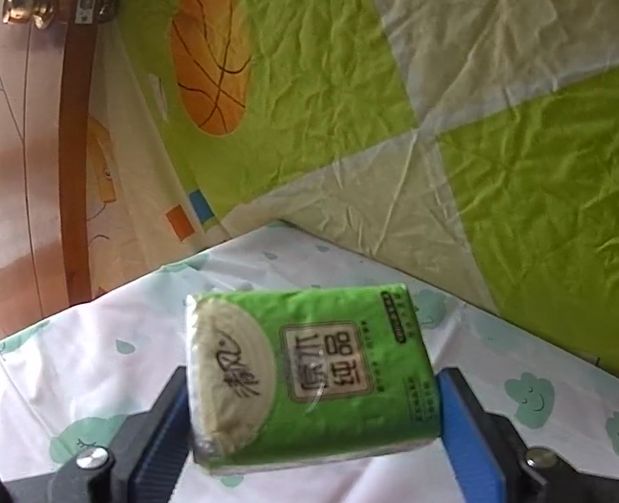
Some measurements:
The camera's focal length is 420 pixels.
I want to know how far the green tissue pack near (309, 376) is from the camera. Give it in centimetres.
Estimated at 10.4 centimetres.
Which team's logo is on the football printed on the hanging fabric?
The ball printed on the fabric is an orange basketball, not a football, and it shows no team logo.
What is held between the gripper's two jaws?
The gripper is holding a plastic-wrapped pack of tissues with Chinese writing on it.
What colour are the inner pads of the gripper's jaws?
Blue
Tell me: the point at (46, 399) or the point at (580, 319), which is nearer the camera?
The point at (46, 399), I think.
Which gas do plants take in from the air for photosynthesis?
Plants take in carbon dioxide for photosynthesis.
Camera distance of the point at (558, 411) in centimetres?
Maybe 26.4 centimetres.
